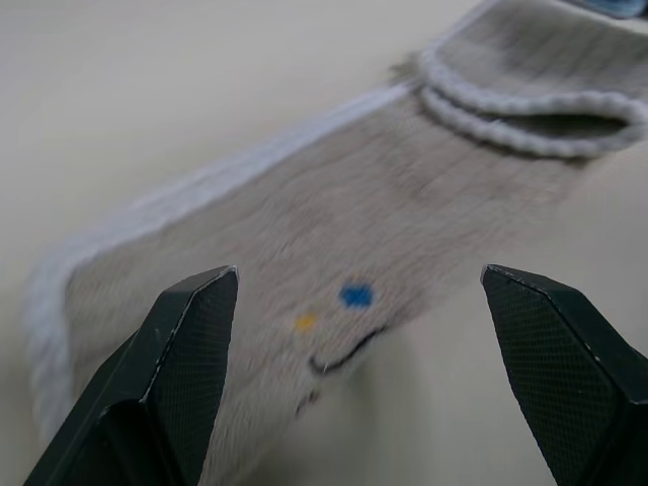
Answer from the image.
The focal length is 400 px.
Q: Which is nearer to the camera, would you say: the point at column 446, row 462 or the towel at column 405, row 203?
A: the point at column 446, row 462
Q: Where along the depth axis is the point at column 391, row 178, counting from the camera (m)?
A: 0.179 m
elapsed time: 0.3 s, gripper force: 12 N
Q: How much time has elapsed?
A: The elapsed time is 0.3 s.
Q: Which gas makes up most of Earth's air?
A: Nitrogen makes up most of Earth's air.
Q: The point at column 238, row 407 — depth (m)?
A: 0.116 m
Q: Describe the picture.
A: A beige cloth with a pale stitched border and a few small coloured marks lies partly folded on a pale surface, with two dark gripper fingers in front of it.
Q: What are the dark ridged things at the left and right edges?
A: They are the gripper's two fingers.
